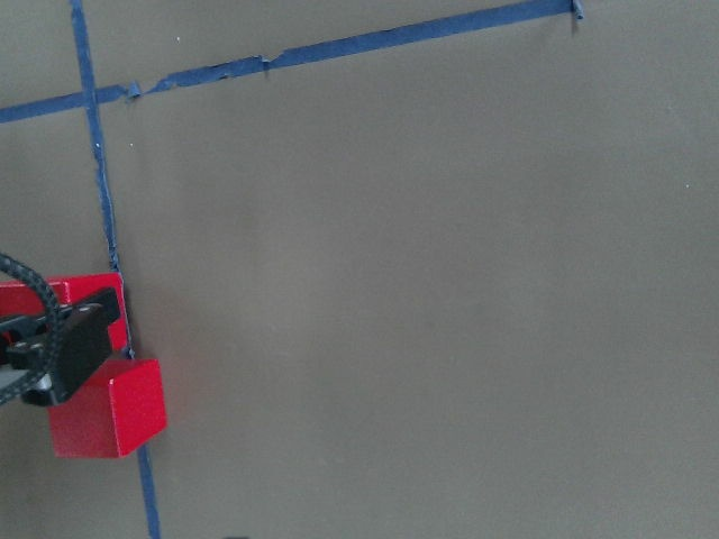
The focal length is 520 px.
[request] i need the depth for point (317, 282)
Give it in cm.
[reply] It's roughly 32.8 centimetres from the lens.
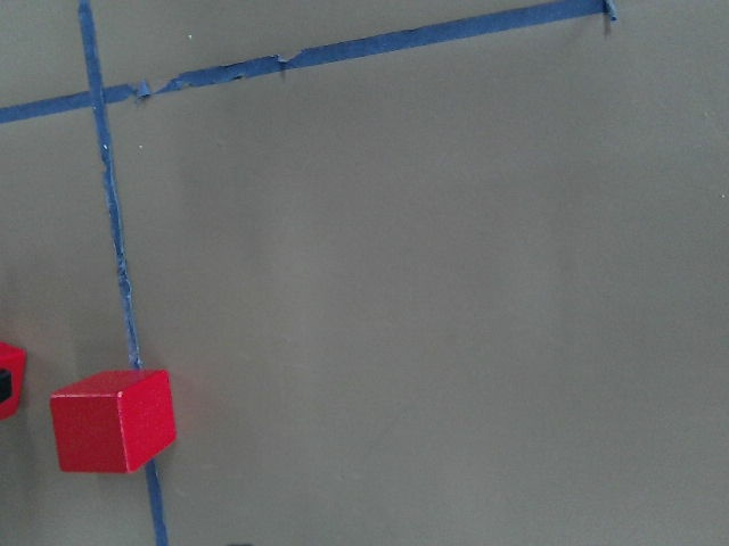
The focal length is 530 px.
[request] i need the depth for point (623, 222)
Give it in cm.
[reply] It's roughly 28.2 centimetres from the lens.
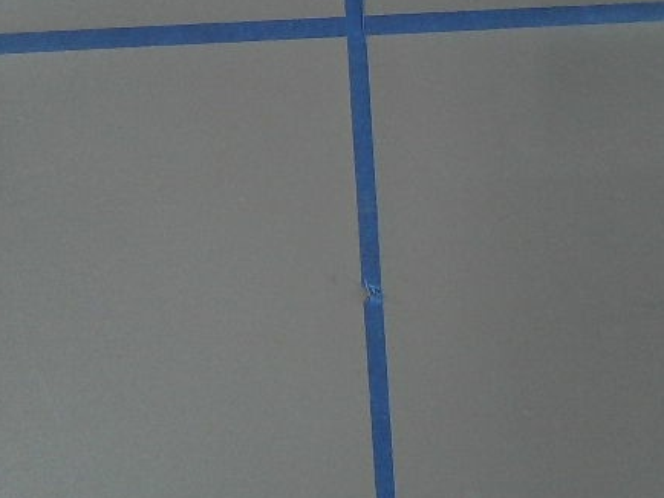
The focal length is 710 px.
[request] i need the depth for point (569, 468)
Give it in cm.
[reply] It's roughly 37.5 centimetres from the lens.
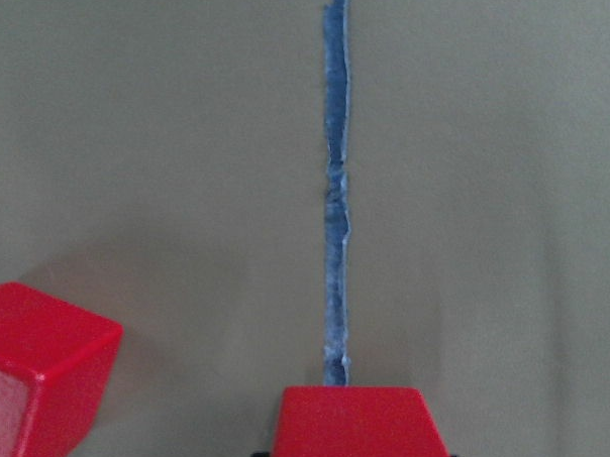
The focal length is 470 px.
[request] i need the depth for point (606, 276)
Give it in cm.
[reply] It's roughly 16.4 centimetres from the lens.
